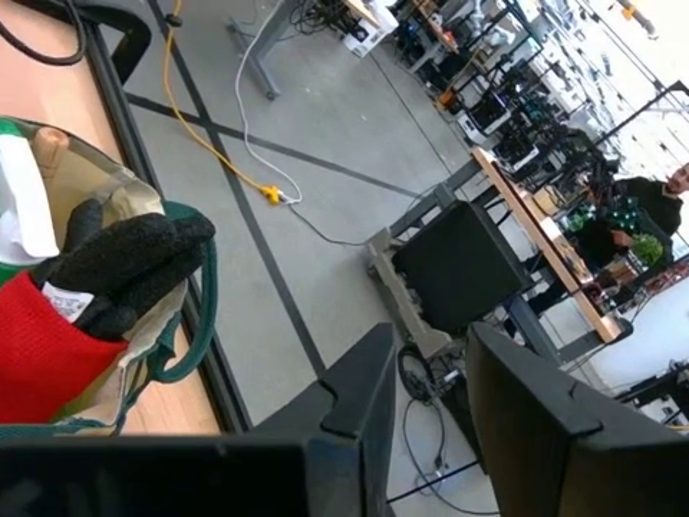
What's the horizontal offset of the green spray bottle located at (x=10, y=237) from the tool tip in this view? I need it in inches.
left by 7.9 inches
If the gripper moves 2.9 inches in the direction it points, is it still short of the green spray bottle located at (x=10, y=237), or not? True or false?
true
